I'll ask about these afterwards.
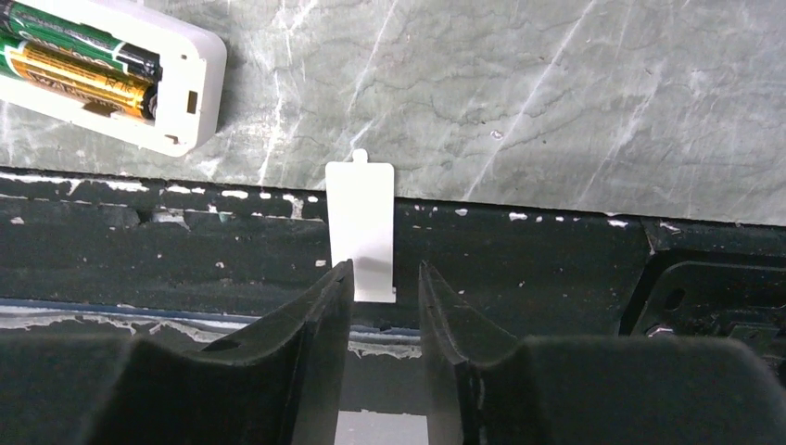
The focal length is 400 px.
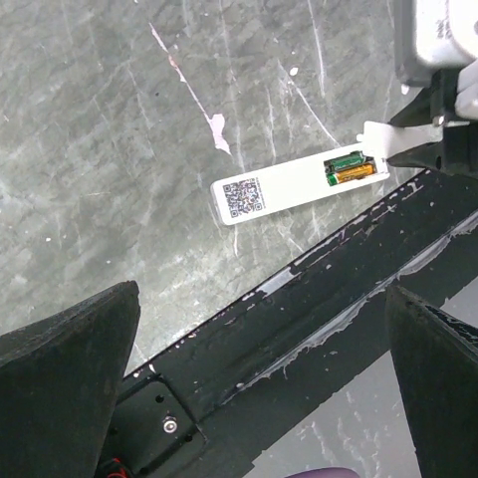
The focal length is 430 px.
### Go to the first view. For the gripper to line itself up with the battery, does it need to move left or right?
left

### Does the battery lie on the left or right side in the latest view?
right

